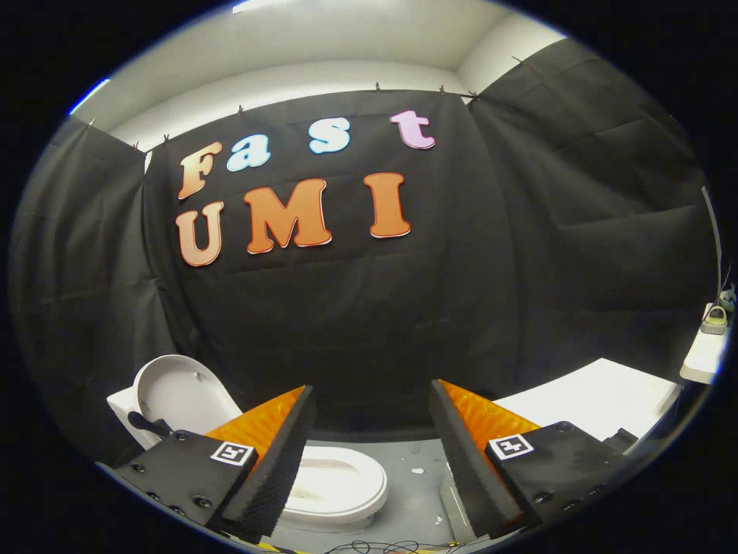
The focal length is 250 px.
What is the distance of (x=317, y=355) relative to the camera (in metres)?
1.129

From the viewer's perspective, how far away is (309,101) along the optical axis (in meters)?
1.088

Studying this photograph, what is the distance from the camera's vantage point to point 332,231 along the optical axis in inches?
43.63

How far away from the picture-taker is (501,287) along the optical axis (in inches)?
42.47

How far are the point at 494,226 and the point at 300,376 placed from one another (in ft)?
4.157

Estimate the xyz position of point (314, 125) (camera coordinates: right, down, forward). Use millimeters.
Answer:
(-294, -932, 1087)

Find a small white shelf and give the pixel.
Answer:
[706,358]

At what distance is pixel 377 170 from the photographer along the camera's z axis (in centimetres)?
108.9

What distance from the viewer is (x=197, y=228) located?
3.718ft

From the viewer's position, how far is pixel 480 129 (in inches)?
40.82

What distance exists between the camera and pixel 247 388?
3.869 ft

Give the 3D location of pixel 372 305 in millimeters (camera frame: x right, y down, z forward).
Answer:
(15, 147, 1114)

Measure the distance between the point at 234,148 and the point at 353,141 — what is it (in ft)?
2.275

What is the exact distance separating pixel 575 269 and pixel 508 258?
1.135 ft

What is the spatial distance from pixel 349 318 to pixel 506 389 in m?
0.970

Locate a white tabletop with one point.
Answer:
[587,400]

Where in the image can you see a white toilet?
[341, 492]

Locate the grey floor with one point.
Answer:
(418, 477)
